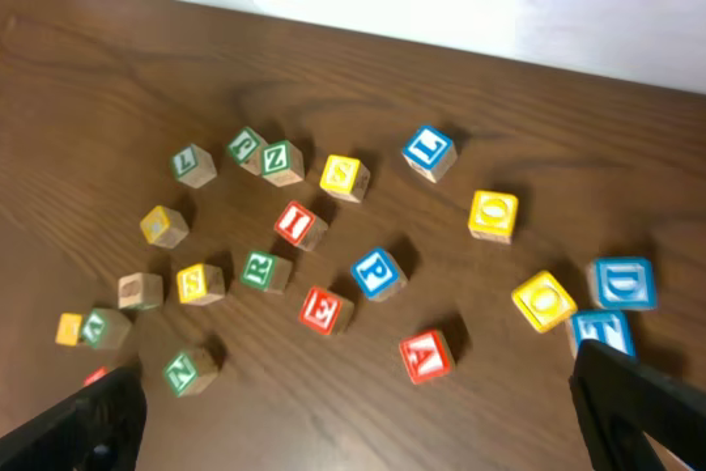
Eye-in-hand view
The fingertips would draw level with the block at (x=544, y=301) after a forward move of 166 mm.
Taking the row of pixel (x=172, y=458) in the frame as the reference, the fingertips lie above it.
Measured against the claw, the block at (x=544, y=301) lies right.
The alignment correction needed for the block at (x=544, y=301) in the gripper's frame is 132 mm to the right and 87 mm down.
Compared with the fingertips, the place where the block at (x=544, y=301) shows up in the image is higher.
